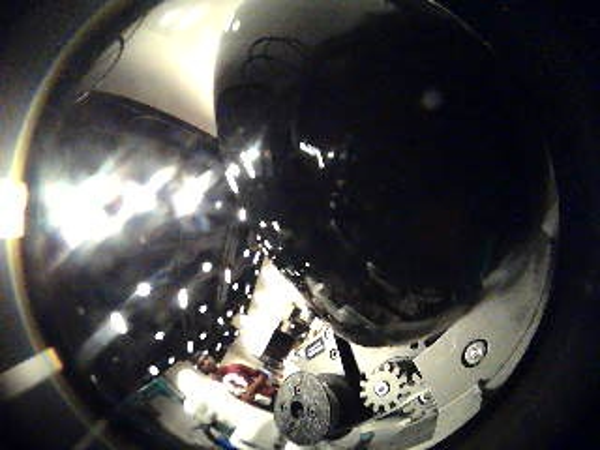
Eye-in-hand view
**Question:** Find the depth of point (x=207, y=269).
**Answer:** 337 cm

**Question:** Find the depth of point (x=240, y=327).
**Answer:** 554 cm

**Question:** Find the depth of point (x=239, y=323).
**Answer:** 558 cm

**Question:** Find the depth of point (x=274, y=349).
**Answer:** 159 cm

